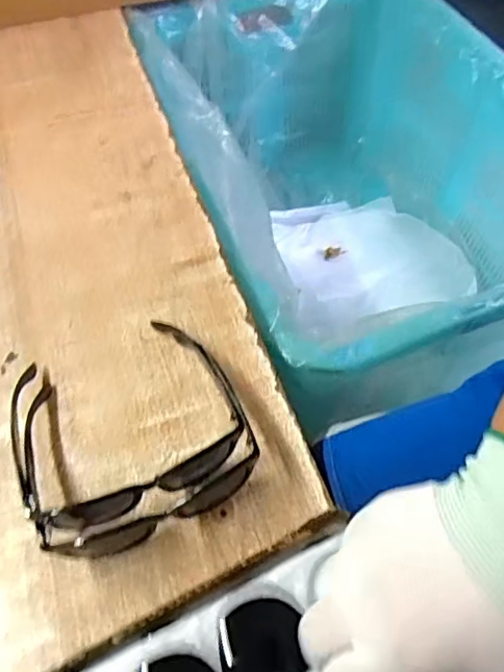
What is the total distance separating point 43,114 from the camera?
690mm

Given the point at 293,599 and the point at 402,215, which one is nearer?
the point at 293,599

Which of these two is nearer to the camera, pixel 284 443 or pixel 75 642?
pixel 75 642

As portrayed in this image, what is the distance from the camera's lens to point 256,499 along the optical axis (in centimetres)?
44.0

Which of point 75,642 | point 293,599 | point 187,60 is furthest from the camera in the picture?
point 187,60

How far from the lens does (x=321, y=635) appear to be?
0.294 m

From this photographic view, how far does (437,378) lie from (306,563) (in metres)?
0.351

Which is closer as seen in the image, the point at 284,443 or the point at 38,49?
the point at 284,443

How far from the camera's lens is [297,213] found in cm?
104.2

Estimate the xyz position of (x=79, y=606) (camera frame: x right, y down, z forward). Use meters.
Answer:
(-0.111, 0.174, 0.406)

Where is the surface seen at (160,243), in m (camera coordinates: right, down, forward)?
(-0.088, -0.093, 0.570)

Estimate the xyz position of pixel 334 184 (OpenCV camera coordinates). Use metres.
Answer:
(0.169, -0.309, 1.151)

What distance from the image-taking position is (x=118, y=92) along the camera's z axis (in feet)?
2.309

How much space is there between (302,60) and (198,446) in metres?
0.765

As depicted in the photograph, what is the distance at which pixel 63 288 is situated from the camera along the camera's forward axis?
54.7 centimetres

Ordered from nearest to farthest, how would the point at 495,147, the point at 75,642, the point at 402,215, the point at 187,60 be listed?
the point at 75,642
the point at 495,147
the point at 187,60
the point at 402,215

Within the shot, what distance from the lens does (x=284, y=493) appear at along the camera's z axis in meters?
0.440

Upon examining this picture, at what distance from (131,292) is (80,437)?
14.2 centimetres

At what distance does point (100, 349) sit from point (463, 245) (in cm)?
66.6

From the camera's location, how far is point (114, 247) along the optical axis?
0.571 m

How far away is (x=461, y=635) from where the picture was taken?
258 mm

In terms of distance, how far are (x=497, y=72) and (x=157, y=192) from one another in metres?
0.518

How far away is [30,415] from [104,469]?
0.262 feet
